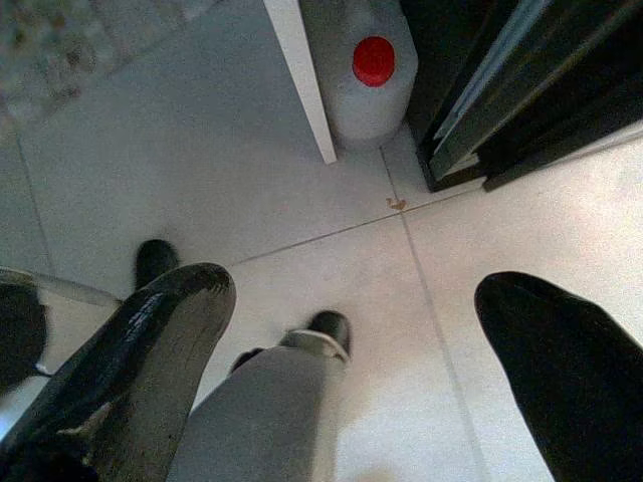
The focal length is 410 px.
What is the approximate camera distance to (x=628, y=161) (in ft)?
1.90

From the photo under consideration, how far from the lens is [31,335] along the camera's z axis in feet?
1.04

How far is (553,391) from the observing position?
7.5 centimetres

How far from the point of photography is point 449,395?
0.60 meters

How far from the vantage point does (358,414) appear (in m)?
0.61

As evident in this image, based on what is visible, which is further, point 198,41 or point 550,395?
point 198,41

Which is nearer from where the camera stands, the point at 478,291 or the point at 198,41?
the point at 478,291

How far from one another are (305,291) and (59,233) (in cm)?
41.7

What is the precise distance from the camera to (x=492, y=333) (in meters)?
0.10

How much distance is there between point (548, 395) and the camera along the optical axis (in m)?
0.08

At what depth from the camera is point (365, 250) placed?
0.61 meters

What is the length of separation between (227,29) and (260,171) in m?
0.22

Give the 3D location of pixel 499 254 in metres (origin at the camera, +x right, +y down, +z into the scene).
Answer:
(0.261, 0.026, 0.594)

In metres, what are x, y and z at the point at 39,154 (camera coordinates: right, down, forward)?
(-0.460, -0.135, 0.658)

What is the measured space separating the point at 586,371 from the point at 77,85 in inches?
30.25

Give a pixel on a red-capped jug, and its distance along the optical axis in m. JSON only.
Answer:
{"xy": [367, 75], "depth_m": 0.410}

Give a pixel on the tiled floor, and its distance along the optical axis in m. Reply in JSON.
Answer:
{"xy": [201, 171], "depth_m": 0.630}

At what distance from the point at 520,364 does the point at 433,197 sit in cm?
53.8

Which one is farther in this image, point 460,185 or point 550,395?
point 460,185
